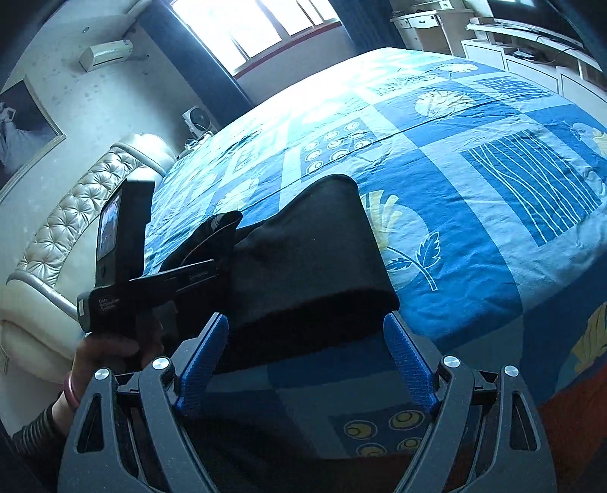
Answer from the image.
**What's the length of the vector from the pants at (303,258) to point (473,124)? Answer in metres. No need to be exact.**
Around 0.32 meters, point to point.

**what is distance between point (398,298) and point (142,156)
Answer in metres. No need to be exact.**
Best guess: 1.96 meters.

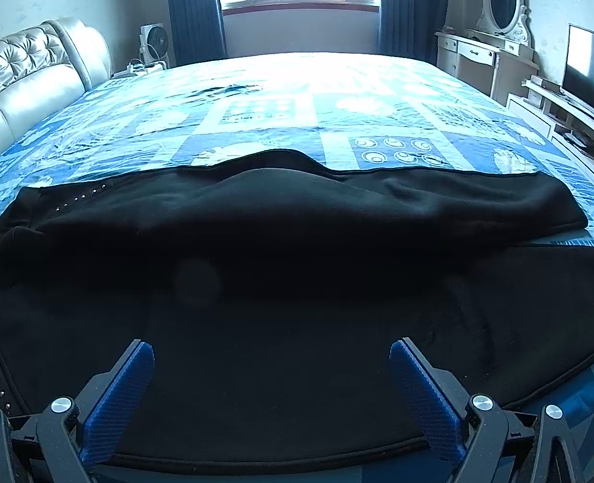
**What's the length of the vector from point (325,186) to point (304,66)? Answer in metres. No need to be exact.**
Around 0.94 meters, point to point.

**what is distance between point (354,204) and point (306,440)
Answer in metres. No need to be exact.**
Best guess: 0.18 meters.

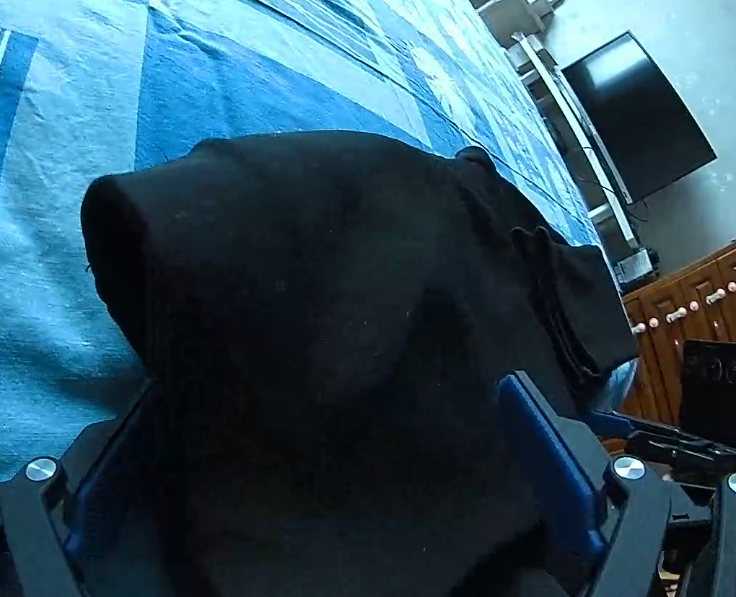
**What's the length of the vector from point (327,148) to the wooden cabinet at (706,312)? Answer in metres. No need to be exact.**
Around 1.84 meters, point to point.

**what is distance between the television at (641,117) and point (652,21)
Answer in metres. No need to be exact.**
Best guess: 0.78 meters.

